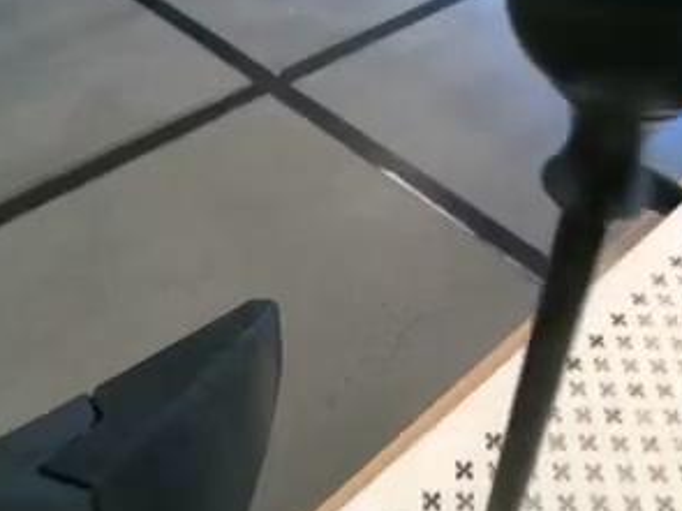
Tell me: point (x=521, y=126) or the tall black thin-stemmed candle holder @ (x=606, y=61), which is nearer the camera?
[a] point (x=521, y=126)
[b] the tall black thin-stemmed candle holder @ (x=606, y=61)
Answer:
b
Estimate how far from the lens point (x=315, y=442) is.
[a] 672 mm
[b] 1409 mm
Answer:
b
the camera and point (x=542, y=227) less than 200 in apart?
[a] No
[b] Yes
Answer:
b
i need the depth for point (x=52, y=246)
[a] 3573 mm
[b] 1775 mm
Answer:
b
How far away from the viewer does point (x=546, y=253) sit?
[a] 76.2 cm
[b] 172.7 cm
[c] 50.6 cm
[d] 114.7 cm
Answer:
b
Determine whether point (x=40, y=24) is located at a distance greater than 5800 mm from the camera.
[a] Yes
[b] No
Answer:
b
